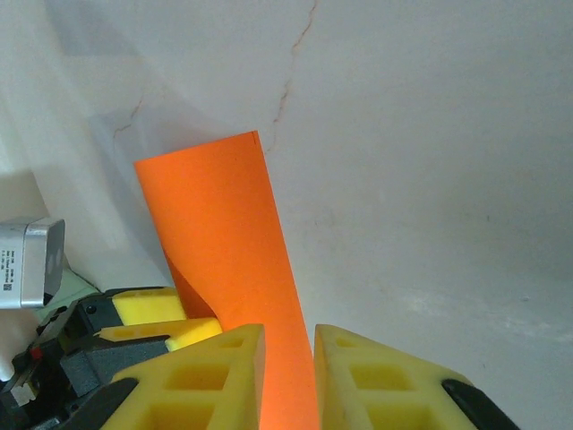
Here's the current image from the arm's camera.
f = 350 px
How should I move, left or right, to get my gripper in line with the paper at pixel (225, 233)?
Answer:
Left.
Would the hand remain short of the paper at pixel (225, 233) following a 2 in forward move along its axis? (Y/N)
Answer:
Y.
